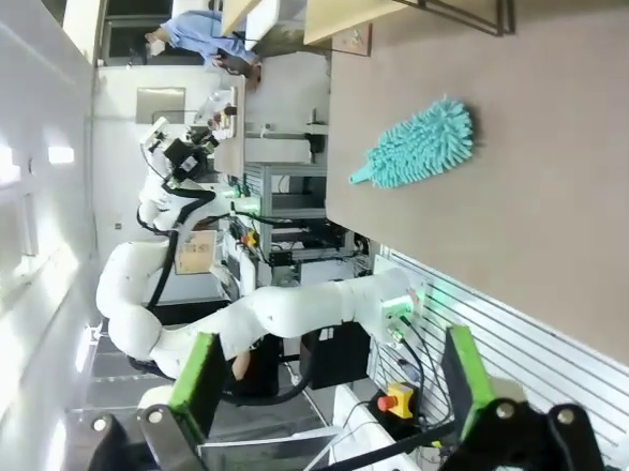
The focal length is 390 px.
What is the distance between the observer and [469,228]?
58.2 cm

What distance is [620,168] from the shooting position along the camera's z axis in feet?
1.10

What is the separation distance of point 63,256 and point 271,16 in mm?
3454

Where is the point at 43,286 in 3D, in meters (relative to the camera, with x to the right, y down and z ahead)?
(-2.546, 0.470, 2.989)

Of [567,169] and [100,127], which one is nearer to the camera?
[567,169]

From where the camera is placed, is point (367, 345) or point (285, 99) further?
point (285, 99)

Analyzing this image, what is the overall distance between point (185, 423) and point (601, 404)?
0.66m

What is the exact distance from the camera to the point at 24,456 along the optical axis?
1832 millimetres

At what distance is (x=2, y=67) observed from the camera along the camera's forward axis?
212.8 centimetres

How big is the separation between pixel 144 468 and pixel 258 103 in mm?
4940

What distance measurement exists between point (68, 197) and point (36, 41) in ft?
6.30

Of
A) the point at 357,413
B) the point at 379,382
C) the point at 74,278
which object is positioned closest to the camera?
the point at 357,413

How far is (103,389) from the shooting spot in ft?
11.17

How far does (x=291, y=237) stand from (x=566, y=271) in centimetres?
214.6

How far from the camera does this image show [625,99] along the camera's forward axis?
31.3cm

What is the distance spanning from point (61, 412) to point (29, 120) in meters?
2.68

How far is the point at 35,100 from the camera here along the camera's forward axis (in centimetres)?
288.5

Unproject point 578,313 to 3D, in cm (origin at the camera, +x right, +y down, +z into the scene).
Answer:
(32.9, 9.6, 39.8)

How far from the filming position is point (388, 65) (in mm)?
756

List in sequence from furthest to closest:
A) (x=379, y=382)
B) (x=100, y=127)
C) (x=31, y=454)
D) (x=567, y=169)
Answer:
(x=100, y=127)
(x=31, y=454)
(x=379, y=382)
(x=567, y=169)

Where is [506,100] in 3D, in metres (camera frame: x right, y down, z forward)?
(0.276, -0.196, 0.487)

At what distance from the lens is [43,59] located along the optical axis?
2.94m

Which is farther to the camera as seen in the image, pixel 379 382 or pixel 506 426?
pixel 379 382
